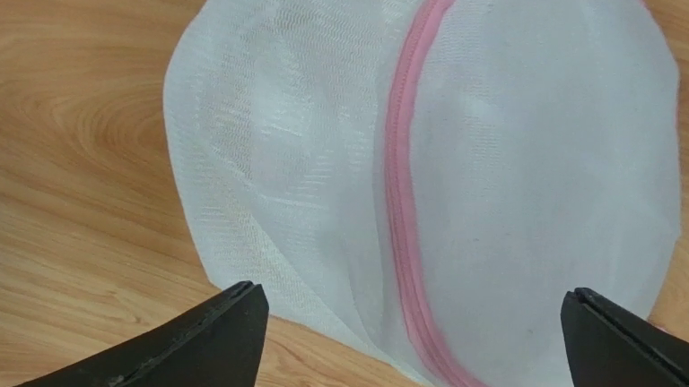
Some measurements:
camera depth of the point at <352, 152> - 0.202 m.
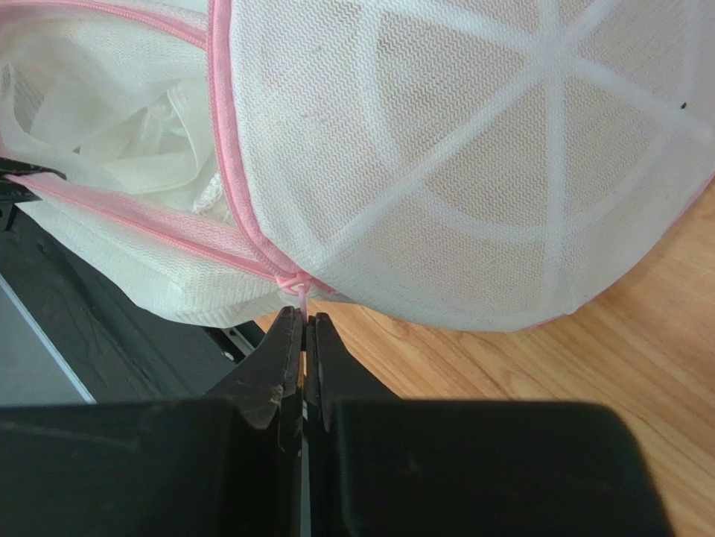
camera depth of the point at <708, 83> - 0.145 m.
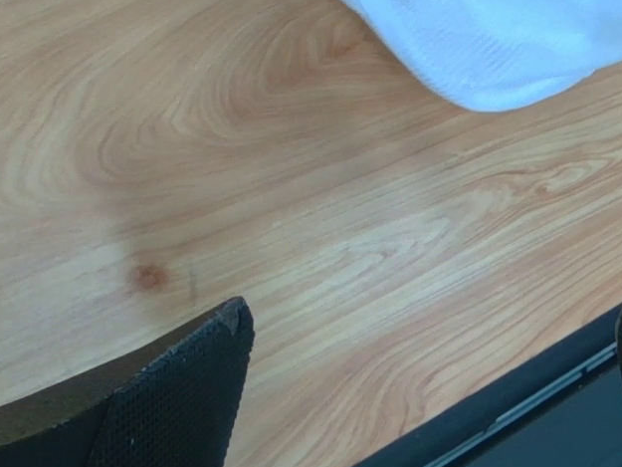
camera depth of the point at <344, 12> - 0.287 m.
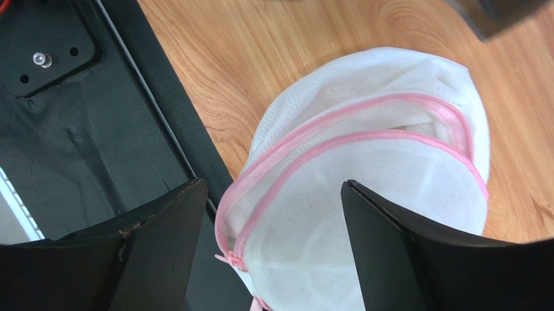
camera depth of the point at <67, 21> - 0.196 m.
